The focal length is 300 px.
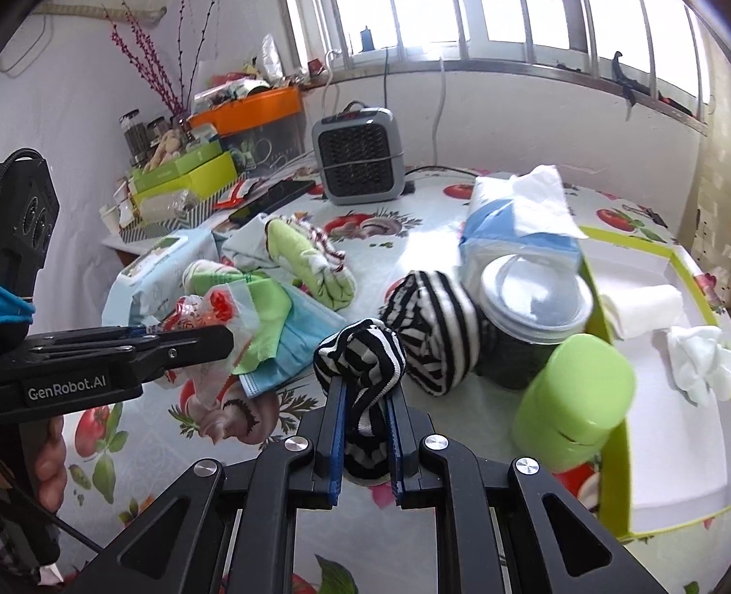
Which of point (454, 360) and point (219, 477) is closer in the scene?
point (219, 477)

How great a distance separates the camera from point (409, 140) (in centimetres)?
61.7

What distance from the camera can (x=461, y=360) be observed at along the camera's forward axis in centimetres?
15.2

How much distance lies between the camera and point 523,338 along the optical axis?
13.5 centimetres

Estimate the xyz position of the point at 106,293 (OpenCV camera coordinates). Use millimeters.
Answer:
(-962, -27, 795)

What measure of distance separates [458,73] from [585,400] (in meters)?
0.63

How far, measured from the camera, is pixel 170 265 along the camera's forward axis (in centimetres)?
27.1

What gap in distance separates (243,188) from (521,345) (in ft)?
1.82

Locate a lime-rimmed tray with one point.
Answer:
[610,465]

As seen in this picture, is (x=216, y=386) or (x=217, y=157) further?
(x=217, y=157)

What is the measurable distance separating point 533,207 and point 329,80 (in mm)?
646

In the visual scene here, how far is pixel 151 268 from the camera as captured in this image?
259 mm

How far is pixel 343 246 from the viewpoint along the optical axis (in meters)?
0.33

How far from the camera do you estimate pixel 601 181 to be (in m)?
0.44

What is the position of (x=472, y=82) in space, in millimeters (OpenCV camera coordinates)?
(219, -441, 463)

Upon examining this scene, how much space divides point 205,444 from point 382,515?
0.416ft

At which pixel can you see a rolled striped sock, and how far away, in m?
(361, 369), 0.112 m

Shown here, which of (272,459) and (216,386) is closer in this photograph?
(272,459)

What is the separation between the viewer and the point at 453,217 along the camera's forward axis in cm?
34.6
